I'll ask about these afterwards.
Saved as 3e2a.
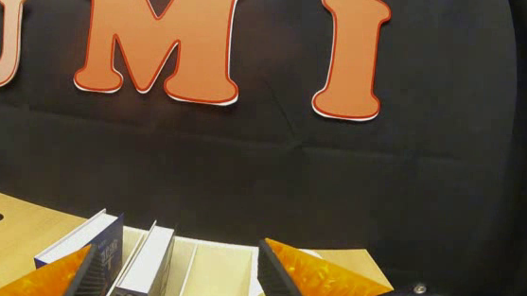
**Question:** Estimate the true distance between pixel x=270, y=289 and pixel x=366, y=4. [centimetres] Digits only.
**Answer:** 57.6

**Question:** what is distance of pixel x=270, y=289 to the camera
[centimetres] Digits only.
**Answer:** 13.0

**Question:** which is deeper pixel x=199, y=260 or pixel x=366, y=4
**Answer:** pixel x=366, y=4

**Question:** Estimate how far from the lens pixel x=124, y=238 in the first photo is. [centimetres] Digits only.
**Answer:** 37.3

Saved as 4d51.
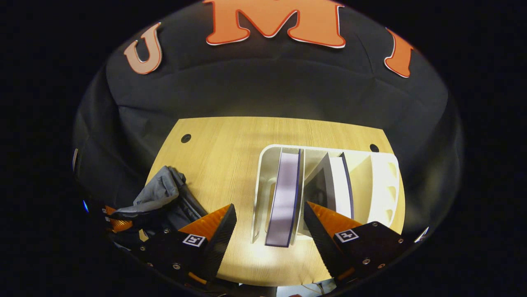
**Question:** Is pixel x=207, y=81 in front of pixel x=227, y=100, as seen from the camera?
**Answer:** Yes.

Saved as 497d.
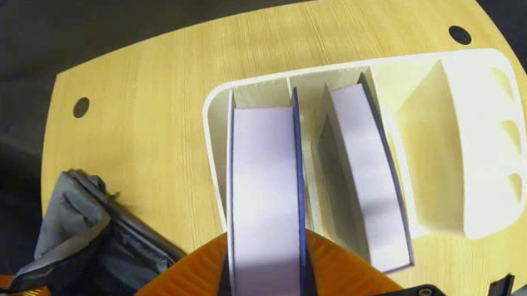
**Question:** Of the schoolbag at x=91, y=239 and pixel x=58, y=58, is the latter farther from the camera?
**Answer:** Yes.

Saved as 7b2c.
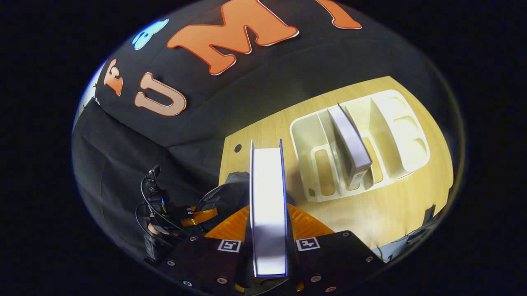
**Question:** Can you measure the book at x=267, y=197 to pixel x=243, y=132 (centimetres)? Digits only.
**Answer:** 65.5

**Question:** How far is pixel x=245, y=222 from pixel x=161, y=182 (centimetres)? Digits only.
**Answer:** 95.4

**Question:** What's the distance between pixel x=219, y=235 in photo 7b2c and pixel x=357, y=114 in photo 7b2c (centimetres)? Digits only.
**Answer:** 42.9

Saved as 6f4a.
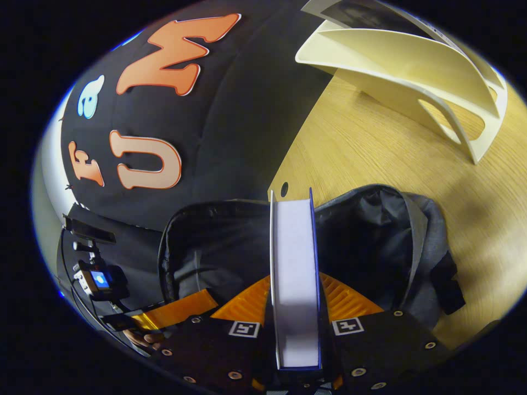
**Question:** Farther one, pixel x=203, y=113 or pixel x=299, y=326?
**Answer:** pixel x=203, y=113

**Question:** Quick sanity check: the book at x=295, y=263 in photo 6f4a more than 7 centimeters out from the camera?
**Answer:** Yes.

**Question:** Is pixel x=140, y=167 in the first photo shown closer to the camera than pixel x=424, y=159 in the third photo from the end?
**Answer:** No.

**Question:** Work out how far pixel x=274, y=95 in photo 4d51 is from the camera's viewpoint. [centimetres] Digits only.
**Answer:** 40.7

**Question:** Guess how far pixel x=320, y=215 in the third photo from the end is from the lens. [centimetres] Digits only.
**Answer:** 35.0

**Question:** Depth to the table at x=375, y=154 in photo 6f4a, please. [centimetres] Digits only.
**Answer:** 22.8

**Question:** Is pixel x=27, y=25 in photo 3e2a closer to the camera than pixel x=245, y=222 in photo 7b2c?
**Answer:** No.

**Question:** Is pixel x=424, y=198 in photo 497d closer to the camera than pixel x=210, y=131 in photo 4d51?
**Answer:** Yes.

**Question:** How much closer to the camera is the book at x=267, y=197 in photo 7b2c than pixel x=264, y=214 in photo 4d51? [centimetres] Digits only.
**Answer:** 20.6

